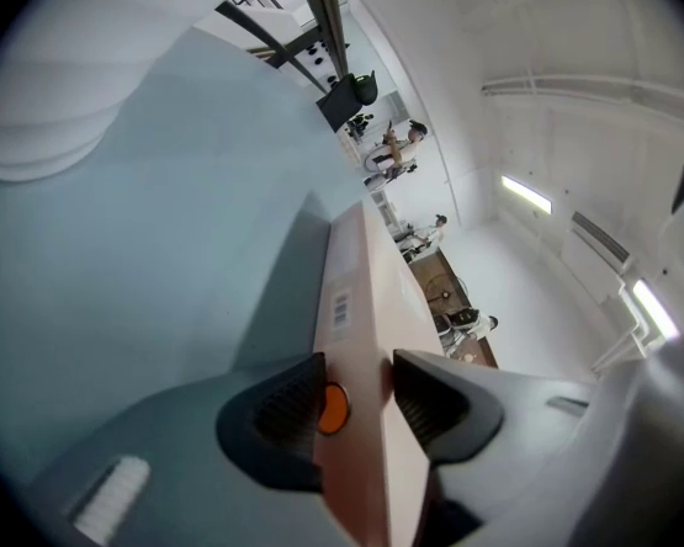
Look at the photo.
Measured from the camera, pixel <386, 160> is 1.97 metres away.
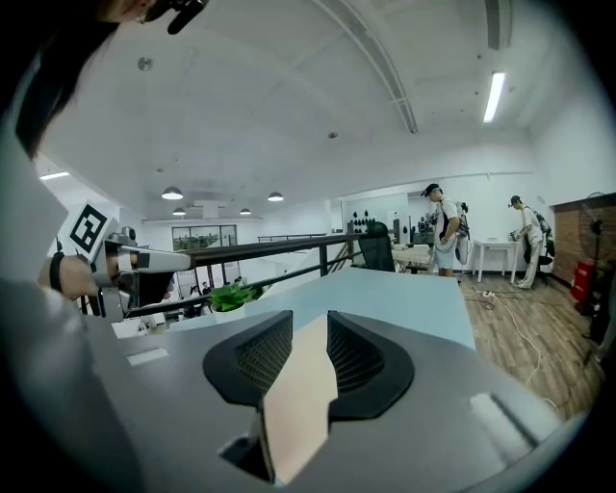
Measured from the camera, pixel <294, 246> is 0.92 metres away.
